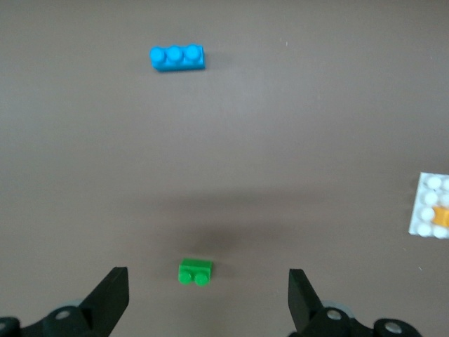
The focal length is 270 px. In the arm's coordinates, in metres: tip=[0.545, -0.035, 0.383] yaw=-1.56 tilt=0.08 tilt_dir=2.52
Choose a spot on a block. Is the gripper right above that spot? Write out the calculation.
Block: pixel (175, 57)
Spot straight below the gripper: (230, 172)
Offset right in the image ≈ -0.092 m
Offset up in the image ≈ 0.214 m
Image right, in the arm's axes = (cos(yaw), sin(yaw)) = (cos(-1.56), sin(-1.56)) = (0.011, -1.000)
Image up, in the arm's axes = (-sin(yaw), cos(yaw)) = (1.000, 0.011)
Move = offset right * image right + offset up * image up = -0.092 * (0.011, -1.000) + 0.214 * (1.000, 0.011) = (0.213, 0.094) m
Target = tip + move = (0.545, -0.035) + (0.213, 0.094) = (0.758, 0.059) m
Length of the move = sqrt(0.213^2 + 0.094^2) = 0.233 m
Lined up (within 0.02 m)? 0.233 >= 0.02, so no
